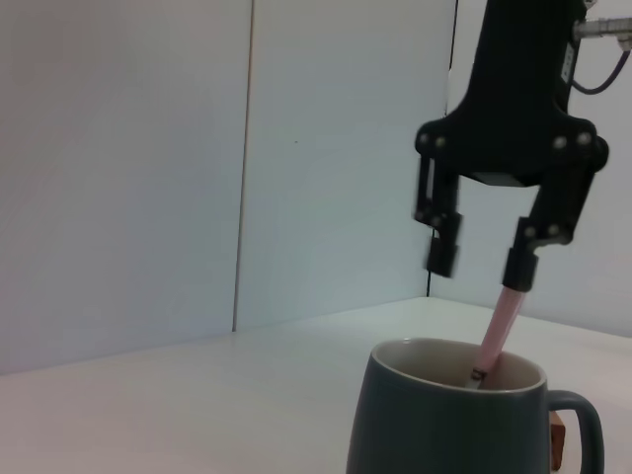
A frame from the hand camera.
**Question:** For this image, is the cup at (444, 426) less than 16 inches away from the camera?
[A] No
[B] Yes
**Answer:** B

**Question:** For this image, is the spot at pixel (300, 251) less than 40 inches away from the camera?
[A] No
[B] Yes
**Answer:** B

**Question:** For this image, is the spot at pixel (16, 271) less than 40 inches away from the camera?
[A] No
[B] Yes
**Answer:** B

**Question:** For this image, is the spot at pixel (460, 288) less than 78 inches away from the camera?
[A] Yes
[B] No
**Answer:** A

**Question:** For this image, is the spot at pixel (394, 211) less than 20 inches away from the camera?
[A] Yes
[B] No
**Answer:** B

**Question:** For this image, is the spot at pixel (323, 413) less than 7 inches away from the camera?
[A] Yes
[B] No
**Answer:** B

